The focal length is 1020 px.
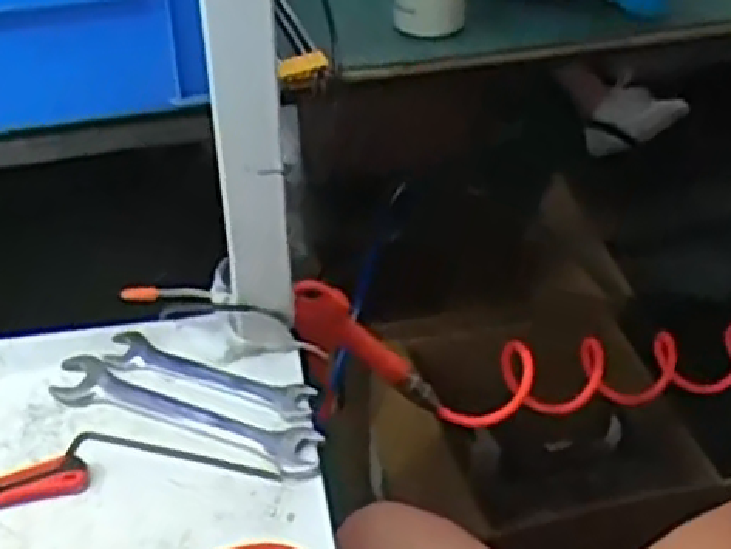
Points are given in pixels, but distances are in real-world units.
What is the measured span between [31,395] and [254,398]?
153mm

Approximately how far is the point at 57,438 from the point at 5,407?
50 millimetres

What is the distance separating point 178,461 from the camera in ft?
2.125

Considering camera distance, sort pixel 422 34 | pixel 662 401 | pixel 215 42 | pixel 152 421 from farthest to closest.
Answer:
1. pixel 662 401
2. pixel 422 34
3. pixel 152 421
4. pixel 215 42

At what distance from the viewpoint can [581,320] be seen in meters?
1.218

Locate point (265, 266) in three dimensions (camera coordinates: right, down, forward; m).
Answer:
(-0.068, -0.005, 0.684)

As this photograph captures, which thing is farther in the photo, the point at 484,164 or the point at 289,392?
the point at 484,164

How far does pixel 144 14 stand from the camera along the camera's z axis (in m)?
0.663

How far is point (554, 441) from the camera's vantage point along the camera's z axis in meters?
1.281

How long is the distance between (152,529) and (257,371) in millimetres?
139

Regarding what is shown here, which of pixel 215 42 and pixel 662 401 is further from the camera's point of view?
pixel 662 401

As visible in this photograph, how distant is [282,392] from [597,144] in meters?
1.019

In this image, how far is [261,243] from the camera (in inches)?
26.47

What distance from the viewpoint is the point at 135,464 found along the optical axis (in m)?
0.645

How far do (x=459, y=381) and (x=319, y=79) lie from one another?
22.48 inches

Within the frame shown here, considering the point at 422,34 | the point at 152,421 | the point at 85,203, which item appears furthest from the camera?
the point at 85,203

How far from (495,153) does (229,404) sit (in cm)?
87.4

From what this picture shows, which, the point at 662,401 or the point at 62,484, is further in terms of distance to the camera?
the point at 662,401

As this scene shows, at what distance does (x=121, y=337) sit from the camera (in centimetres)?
72.6

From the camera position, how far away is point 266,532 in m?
0.605

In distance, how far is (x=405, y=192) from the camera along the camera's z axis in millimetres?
1386

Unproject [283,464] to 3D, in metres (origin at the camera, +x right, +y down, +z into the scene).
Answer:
(-0.052, 0.121, 0.642)

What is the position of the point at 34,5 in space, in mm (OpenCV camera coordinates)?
(-207, -168, 631)
